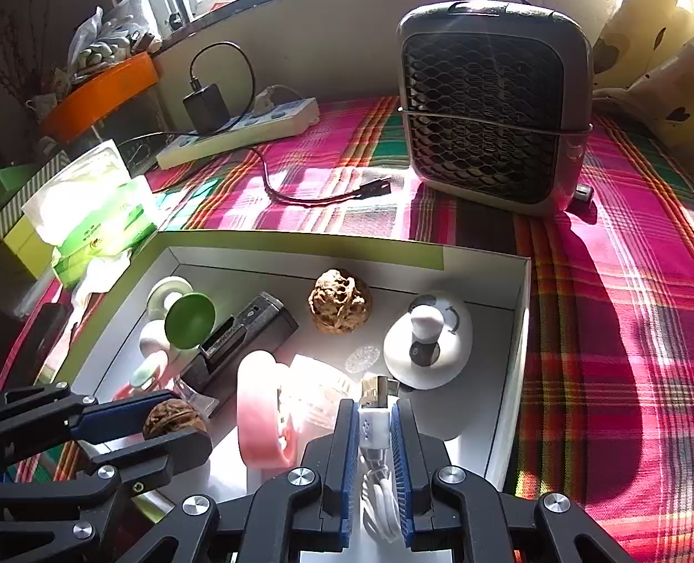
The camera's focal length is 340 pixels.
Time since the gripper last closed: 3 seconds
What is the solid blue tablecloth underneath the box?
It isn't solid blue; it's a colorful plaid, mostly pink.

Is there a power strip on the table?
Yes, a white power strip is lying near the back of the table.

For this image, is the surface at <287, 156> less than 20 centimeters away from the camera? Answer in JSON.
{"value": false}

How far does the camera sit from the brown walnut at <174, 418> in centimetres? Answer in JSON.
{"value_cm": 12.6}

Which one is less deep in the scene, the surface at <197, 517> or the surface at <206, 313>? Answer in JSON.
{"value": "surface at <197, 517>"}

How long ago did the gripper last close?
3 seconds ago

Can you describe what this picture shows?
Black gripper jaws hold a white cable with a metal plug over an open box of small items, on a plaid-covered table with a grey heater-like appliance behind it.

